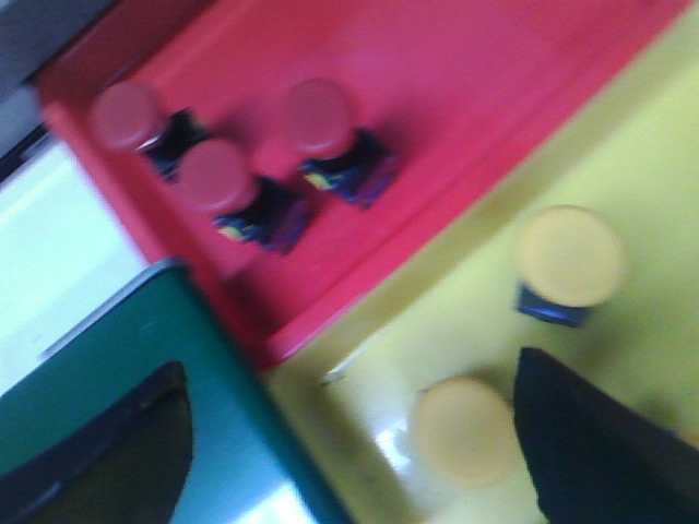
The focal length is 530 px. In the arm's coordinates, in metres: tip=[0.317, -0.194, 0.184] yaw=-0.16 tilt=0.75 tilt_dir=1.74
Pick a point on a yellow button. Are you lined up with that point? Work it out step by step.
Yellow button: pixel (571, 261)
Where the gripper would land if it went straight down: (431, 412)
Offset right in the picture ≈ 0.058 m
Offset up in the picture ≈ 0.051 m
Picture right, in the arm's axes = (cos(yaw), sin(yaw)) = (cos(-0.16), sin(-0.16)) = (0.987, -0.159)
Picture up, in the arm's axes = (-sin(yaw), cos(yaw)) = (0.159, 0.987)
Move = offset right * picture right + offset up * picture up = 0.058 * (0.987, -0.159) + 0.051 * (0.159, 0.987) = (0.065, 0.041) m
Goal = tip + move = (0.317, -0.194) + (0.065, 0.041) = (0.382, -0.153) m
Distance to move = sqrt(0.065^2 + 0.041^2) = 0.077 m
Lined up (within 0.02 m)? 0.077 >= 0.02, so no
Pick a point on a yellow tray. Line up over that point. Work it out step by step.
Yellow tray: pixel (440, 321)
Where the gripper would land if it went straight down: (431, 412)
Offset right in the picture ≈ 0.001 m
Offset up in the picture ≈ 0.046 m
Picture right, in the arm's axes = (cos(yaw), sin(yaw)) = (cos(-0.16), sin(-0.16)) = (0.987, -0.159)
Picture up, in the arm's axes = (-sin(yaw), cos(yaw)) = (0.159, 0.987)
Move = offset right * picture right + offset up * picture up = 0.001 * (0.987, -0.159) + 0.046 * (0.159, 0.987) = (0.008, 0.045) m
Goal = tip + move = (0.317, -0.194) + (0.008, 0.045) = (0.325, -0.149) m
Distance to move = sqrt(0.008^2 + 0.045^2) = 0.046 m
Lined up to begin with (within 0.02 m)? 0.046 >= 0.02, so no
